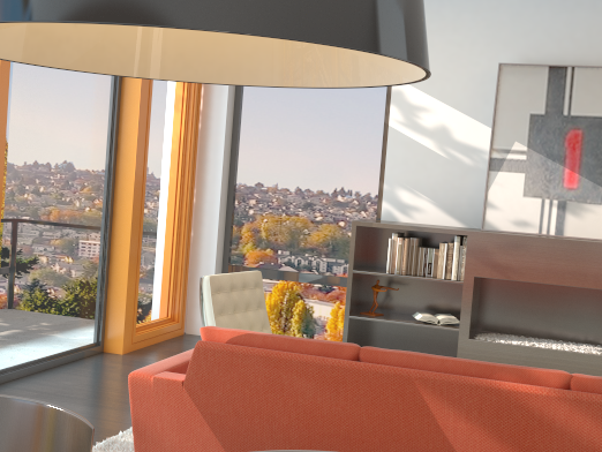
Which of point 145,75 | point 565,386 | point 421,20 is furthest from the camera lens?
point 565,386

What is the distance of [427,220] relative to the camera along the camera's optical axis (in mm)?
8632

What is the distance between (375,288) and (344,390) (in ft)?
14.4

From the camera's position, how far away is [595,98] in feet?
26.5

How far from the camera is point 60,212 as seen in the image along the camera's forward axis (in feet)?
23.3

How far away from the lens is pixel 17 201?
6.54 meters

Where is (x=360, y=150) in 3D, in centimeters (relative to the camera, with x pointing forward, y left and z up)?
(884, -50, 65)

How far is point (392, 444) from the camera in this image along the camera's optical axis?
152 inches

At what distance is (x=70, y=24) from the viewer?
54.2 inches

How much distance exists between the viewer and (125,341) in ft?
25.8

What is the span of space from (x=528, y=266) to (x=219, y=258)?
2766 mm

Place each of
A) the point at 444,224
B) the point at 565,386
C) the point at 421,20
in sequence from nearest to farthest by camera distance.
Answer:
the point at 421,20
the point at 565,386
the point at 444,224

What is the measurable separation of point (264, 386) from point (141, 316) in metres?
4.58

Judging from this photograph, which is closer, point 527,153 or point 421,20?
point 421,20

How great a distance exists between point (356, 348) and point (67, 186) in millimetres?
3816

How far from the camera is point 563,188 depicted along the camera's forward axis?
804 centimetres

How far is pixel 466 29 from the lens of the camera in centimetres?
850

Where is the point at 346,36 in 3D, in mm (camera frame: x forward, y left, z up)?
(967, -42, 178)

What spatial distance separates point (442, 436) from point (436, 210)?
494cm

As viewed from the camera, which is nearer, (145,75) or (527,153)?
(145,75)

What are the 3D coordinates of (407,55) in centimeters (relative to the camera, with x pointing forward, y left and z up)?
(104, -11, 17)

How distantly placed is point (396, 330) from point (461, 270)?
922 mm
